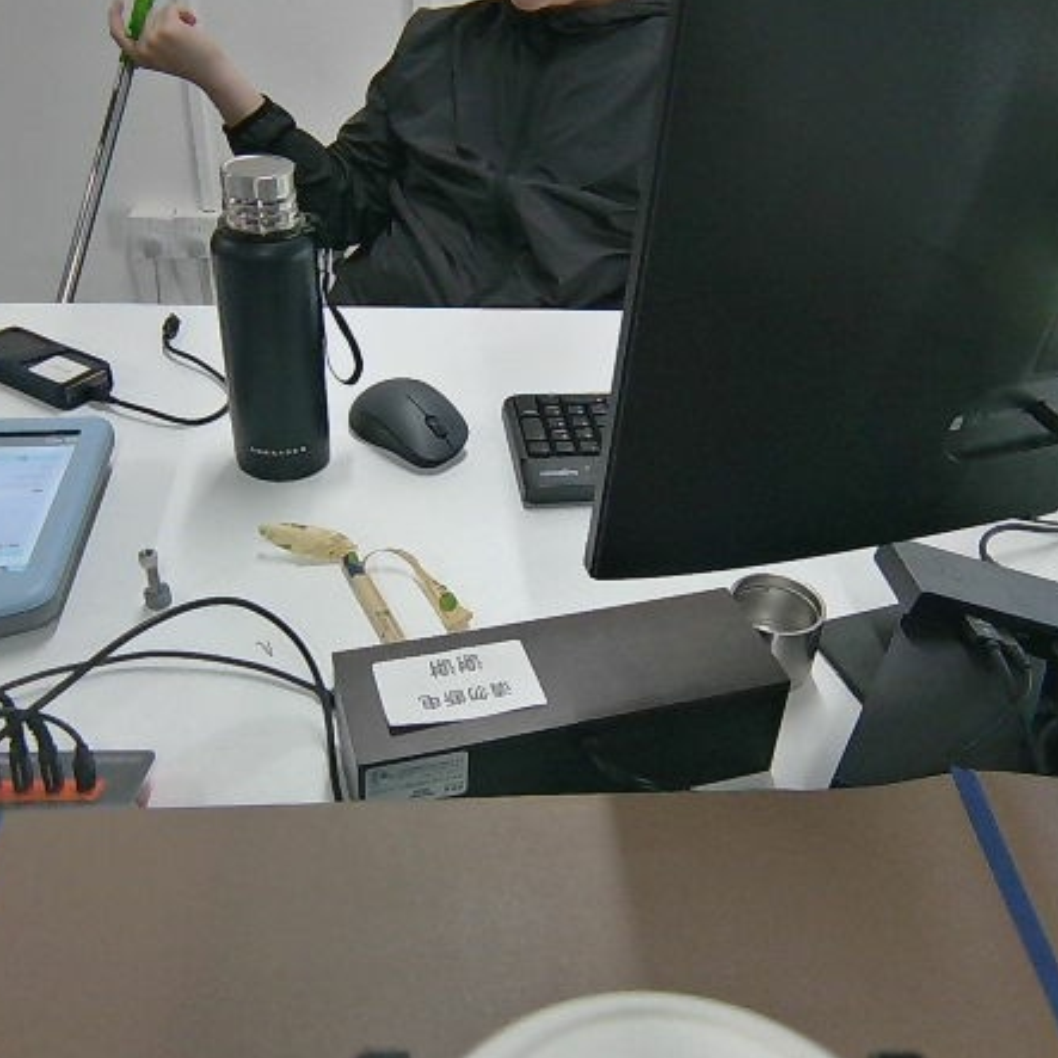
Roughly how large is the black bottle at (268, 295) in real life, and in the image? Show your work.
Actual size ≈ 22.8 cm
Opposite edges: (252, 155), (289, 478)
Size in pixels = sqrt((289 - 252)^2 + (478 - 155)^2) = 325 px
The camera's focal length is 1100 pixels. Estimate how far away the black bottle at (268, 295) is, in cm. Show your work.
Distance = focal length * actual size / size in pixels = 1100 * 22.8 / 325 = 77.2 cm
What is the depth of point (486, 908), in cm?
41.1
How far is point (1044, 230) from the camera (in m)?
0.470
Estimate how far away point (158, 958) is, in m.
0.387
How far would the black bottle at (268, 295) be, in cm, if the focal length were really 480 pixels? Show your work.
Distance = focal length * actual size / size in pixels = 480 * 22.8 / 325 = 33.7 cm
